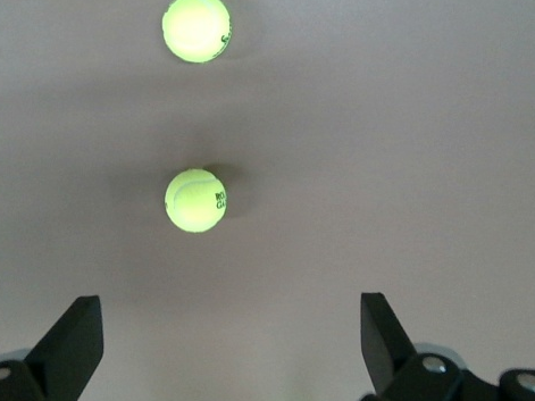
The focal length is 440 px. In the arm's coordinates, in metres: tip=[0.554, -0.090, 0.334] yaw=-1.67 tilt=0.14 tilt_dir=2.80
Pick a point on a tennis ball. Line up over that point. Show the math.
Tennis ball: at (195, 21)
Spot straight below the gripper: (257, 118)
Gap right in the image ≈ -0.055 m
Gap up in the image ≈ 0.105 m
Image right, in the arm's axes = (cos(yaw), sin(yaw)) = (cos(-1.67), sin(-1.67)) = (-0.099, -0.995)
Image up, in the arm's axes = (-sin(yaw), cos(yaw)) = (0.995, -0.099)
Move = gap right × image right + gap up × image up = -0.055 × (-0.099, -0.995) + 0.105 × (0.995, -0.099) = (0.110, 0.044) m
Target = tip + move = (0.554, -0.090) + (0.110, 0.044) = (0.664, -0.046) m
Distance to move = √(0.110² + 0.044²) = 0.118 m
Lined up before the move (within 0.02 m)? 0.118 ≥ 0.02, so no
